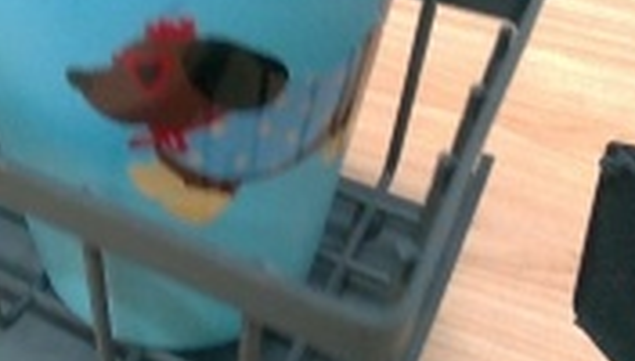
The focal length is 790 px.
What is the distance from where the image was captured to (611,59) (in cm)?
32.6

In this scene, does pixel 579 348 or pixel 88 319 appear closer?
pixel 88 319

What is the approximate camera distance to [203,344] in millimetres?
165

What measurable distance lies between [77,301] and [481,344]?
11.2cm

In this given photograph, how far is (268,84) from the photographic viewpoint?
109mm

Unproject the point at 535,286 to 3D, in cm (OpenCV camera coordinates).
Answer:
(6.0, 3.0, 23.7)

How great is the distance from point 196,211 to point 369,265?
0.076 meters

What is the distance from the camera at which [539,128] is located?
289 mm

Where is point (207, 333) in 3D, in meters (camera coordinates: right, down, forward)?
(-0.023, 0.031, 0.159)

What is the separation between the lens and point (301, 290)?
0.332ft

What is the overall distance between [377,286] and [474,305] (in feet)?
0.168

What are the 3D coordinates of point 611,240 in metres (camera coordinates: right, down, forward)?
(0.031, 0.006, 0.091)

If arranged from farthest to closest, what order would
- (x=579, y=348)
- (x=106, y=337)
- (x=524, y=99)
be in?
1. (x=524, y=99)
2. (x=579, y=348)
3. (x=106, y=337)

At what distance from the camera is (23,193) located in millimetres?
112

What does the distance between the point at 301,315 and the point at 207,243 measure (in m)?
0.015

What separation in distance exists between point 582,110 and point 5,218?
8.10 inches

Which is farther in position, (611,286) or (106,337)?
(106,337)

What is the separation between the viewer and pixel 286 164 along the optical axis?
0.412 feet

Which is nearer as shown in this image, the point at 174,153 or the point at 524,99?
the point at 174,153

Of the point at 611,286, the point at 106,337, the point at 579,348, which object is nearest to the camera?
the point at 611,286

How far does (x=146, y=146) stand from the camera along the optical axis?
0.112m

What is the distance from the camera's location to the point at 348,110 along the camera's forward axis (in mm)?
134

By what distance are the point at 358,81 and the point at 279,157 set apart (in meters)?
0.020
